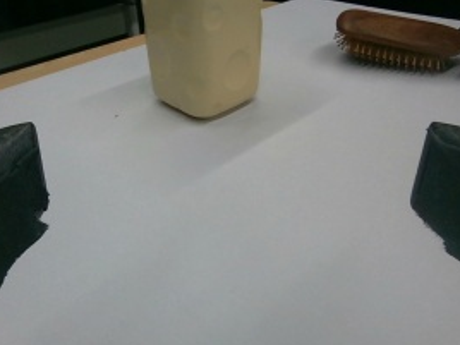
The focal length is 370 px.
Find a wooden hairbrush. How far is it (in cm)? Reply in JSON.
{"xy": [393, 42], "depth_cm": 38.9}
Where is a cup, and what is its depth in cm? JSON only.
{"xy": [201, 0], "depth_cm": 26.6}
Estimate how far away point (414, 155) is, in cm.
27.8
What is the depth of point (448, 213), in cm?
7.1
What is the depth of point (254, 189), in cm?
25.3
